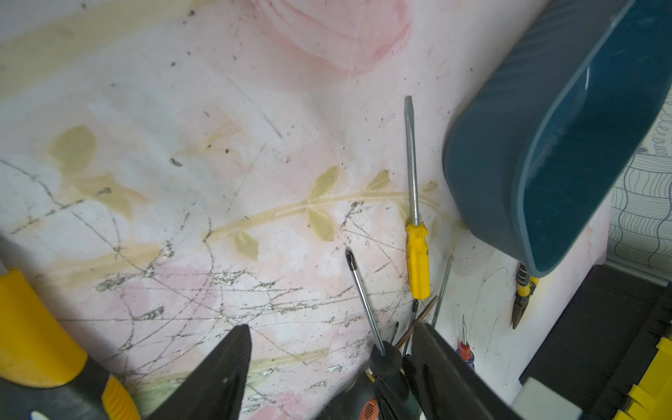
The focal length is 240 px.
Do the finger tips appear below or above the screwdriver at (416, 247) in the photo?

below

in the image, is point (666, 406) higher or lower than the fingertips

lower

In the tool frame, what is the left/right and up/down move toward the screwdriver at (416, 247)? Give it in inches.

right 2.8 inches / down 1.2 inches

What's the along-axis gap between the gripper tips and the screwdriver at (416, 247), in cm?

about 9.7 centimeters

